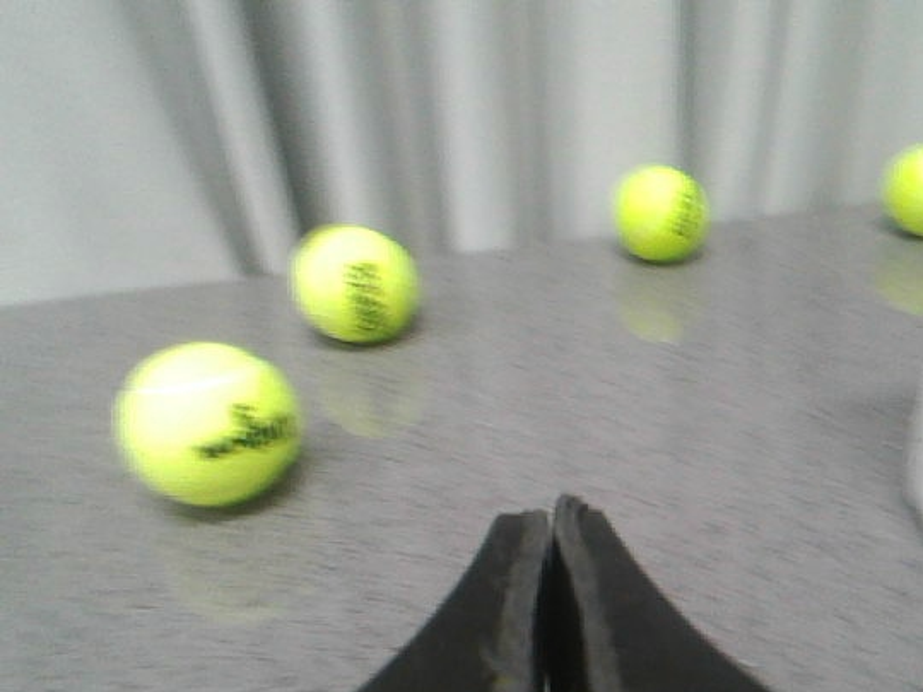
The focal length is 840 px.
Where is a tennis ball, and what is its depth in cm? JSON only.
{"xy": [207, 417], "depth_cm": 33.1}
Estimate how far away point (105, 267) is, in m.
0.589
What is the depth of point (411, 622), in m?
0.302
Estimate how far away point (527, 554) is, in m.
0.105
